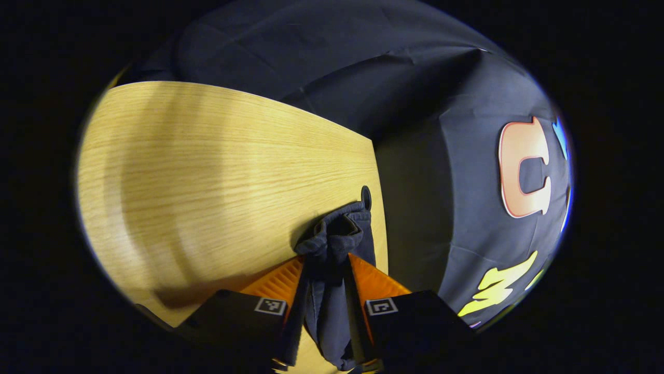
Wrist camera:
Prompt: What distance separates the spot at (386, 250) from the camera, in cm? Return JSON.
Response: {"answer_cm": 41}

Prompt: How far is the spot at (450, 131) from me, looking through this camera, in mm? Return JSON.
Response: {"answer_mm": 267}

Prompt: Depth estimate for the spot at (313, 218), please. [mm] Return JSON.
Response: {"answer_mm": 162}

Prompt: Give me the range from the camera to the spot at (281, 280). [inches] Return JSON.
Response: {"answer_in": 4}

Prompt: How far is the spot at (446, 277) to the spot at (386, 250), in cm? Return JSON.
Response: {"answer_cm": 21}

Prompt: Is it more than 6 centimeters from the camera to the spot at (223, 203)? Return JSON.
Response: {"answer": true}

